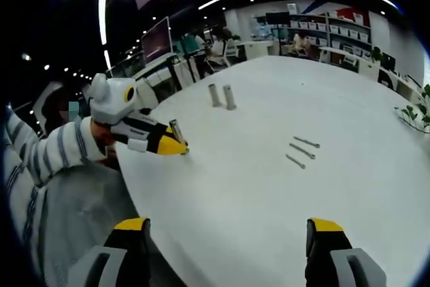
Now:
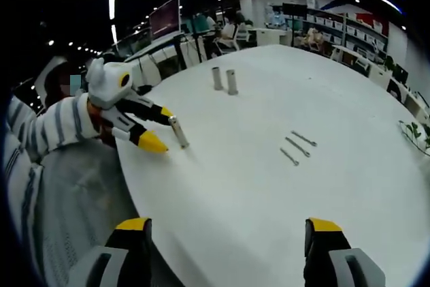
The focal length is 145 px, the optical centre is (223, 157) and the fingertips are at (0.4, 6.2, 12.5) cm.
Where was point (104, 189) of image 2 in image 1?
[110, 211]
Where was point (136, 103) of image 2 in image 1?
[140, 121]
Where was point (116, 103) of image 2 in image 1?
[122, 118]
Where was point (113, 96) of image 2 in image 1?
[119, 111]
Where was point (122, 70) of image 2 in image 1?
[126, 84]
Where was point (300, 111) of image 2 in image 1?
[299, 116]
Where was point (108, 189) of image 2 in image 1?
[114, 210]
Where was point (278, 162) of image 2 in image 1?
[283, 167]
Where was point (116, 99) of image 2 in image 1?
[122, 114]
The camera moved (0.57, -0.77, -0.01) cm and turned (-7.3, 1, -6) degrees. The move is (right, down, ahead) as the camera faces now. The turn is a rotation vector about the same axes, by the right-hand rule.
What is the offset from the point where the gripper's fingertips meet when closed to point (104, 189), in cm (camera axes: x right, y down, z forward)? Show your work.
Same point in image 1: (110, 211)
Lens distortion: too large to triangulate
Estimated depth ≈ 18.9 cm
Right of the camera ≈ -21.6 cm
Down from the camera ≈ 5.9 cm
Offset = (right, down, depth) - fingertips = (-21.6, 5.9, 18.9) - (0.4, 6.2, 12.5) = (-22.0, -0.3, 6.4) cm
Is that point where the fingertips would close? no
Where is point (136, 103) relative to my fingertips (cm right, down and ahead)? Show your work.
Same point in image 1: (140, 121)
Lens distortion: too large to triangulate
Estimated depth ≈ 21.4 cm
Right of the camera ≈ -15.9 cm
Down from the camera ≈ -9.8 cm
Offset = (right, down, depth) - fingertips = (-15.9, -9.8, 21.4) - (0.4, 6.2, 12.5) = (-16.3, -16.0, 8.9) cm
Is that point where the fingertips would close? no
